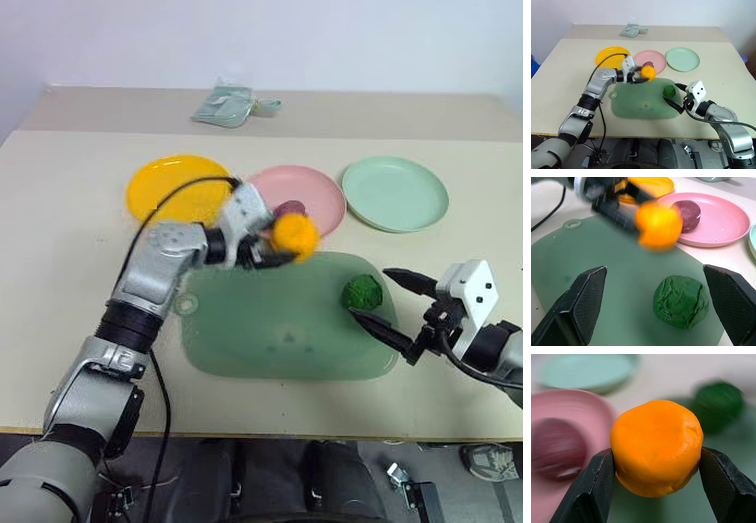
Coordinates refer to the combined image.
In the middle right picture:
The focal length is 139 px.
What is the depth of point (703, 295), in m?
0.15
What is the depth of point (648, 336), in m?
0.15
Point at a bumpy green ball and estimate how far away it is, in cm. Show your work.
Position in the image: (681, 302)
Opposite edges: (671, 324), (691, 278)
Span in pixels = sqrt((691 - 671)^2 + (324 - 278)^2) = 50 px
True span: about 5.6 cm
Distance = focal length * true span / span in pixels = 139 * 5.6 / 50 = 15.6 cm
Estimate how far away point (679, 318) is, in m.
0.14
